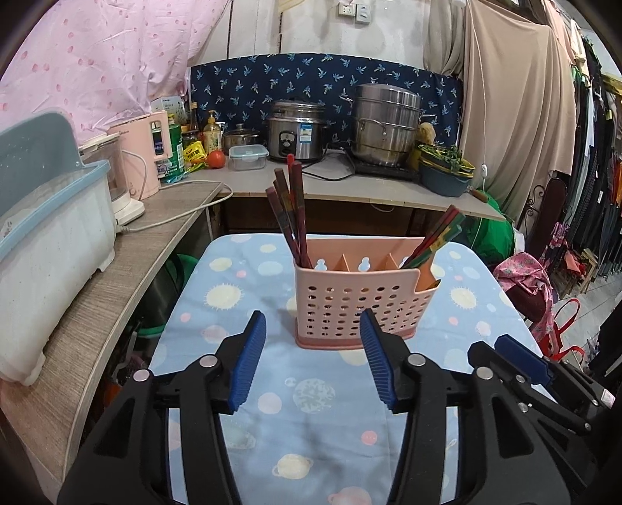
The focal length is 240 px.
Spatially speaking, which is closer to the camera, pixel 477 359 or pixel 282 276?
pixel 477 359

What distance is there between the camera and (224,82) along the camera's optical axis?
0.930m

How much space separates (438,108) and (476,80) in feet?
0.954

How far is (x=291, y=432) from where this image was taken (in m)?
0.217

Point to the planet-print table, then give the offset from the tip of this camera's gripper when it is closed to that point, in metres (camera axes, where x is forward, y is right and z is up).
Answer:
(272, 392), offset (0.129, -0.049, -0.141)

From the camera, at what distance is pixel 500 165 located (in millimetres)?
990

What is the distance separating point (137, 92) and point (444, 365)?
118.3 centimetres

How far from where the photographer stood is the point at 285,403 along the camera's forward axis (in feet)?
0.815

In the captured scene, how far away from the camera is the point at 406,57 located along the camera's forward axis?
3.016 feet

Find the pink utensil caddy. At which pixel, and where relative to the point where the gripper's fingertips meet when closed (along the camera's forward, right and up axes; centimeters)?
(361, 301), offset (13.3, 5.7, -2.1)

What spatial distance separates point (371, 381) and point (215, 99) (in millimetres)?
1333

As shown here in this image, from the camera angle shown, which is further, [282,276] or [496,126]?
[496,126]

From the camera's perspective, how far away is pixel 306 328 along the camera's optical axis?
11.75 inches

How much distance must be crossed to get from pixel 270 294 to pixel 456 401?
0.362 m

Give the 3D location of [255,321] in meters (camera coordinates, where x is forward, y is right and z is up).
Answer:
(0.110, -0.027, -0.034)

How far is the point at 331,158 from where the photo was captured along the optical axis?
1.069 m

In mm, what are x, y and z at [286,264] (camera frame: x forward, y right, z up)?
(470, -50, -25)

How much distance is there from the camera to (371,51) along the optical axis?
0.915 m

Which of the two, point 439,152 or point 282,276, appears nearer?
point 282,276
